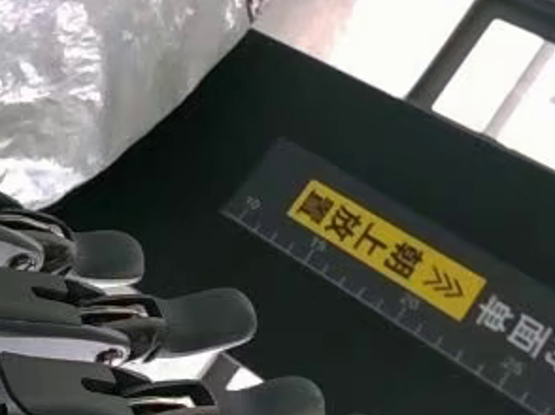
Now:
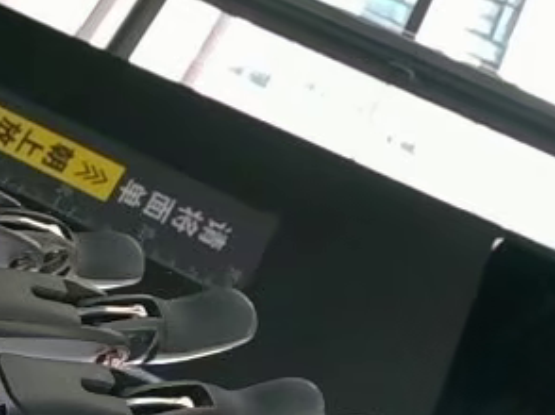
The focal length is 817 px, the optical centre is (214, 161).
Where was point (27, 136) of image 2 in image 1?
[367, 231]
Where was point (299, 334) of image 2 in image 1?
out of view
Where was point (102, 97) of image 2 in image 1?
[459, 188]
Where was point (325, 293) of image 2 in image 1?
out of view
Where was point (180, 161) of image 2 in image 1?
out of view
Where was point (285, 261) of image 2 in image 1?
out of view
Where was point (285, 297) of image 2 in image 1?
out of view
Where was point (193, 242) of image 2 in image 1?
out of view
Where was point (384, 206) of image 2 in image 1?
out of view
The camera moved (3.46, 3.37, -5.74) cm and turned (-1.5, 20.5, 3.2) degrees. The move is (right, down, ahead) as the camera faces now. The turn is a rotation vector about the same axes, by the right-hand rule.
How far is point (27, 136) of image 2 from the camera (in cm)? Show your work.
Same point in image 1: (367, 231)
Lens distortion: small
Corrected for the turn = (367, 231) rotated by (1.5, -20.5, -3.2) degrees = (75, 209)
Shift in y = 209 - 136 = 73 px
Pixels from centre = 209 - 161 = 48 px
Depth = (focal length * move down - pixels from centre * move ahead) / shift = (817 * 3.37 - 48 * (-5.74)) / 73 = (2753.29 - (-275.52)) / 73 = 3028.81 / 73 = 41.5 cm
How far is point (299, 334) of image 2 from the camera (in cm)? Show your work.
Same point in image 1: out of view, so can't triangulate
Depth ≈ 37.9 cm
